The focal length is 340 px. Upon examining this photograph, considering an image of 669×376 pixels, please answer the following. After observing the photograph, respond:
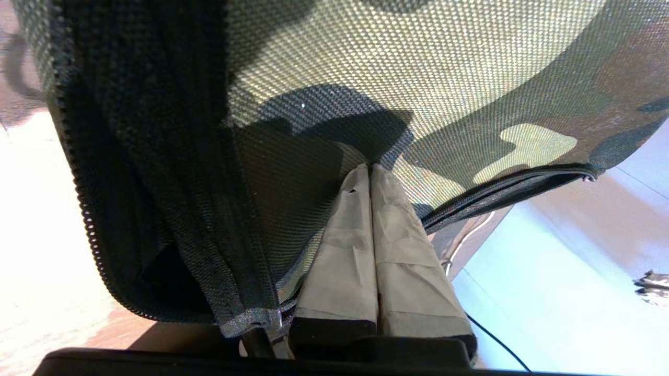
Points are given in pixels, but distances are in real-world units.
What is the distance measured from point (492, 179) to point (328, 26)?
16.6 centimetres

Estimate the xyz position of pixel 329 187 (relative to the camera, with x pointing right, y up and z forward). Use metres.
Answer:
(-0.001, 0.002, 0.132)

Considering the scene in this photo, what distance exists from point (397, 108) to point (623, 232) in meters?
0.91

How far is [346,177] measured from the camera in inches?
5.09

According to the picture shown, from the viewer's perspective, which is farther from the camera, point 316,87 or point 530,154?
point 530,154

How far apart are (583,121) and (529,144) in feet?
0.12

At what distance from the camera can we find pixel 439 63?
4.55 inches

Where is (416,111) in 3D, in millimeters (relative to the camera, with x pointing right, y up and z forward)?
(33, 32, 131)

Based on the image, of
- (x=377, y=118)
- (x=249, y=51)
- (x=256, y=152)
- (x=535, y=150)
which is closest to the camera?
(x=249, y=51)

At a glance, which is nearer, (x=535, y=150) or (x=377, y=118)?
(x=377, y=118)

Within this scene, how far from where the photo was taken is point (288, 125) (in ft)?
0.34

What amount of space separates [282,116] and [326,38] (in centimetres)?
2.5

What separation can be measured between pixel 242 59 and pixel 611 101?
0.701 feet

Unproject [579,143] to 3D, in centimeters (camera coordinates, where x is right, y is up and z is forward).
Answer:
(16.8, 3.3, 22.5)

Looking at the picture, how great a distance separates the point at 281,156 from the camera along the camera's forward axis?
0.11 meters

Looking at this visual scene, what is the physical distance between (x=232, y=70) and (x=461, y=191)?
165 millimetres

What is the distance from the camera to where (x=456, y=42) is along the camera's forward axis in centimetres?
11.1

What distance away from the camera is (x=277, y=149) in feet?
0.35

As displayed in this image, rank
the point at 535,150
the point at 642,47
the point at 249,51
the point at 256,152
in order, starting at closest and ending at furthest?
1. the point at 249,51
2. the point at 256,152
3. the point at 642,47
4. the point at 535,150

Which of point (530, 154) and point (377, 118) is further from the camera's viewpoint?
point (530, 154)

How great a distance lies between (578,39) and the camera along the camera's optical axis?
136 mm

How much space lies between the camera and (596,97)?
0.18 metres

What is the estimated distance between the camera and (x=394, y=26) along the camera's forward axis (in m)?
0.10
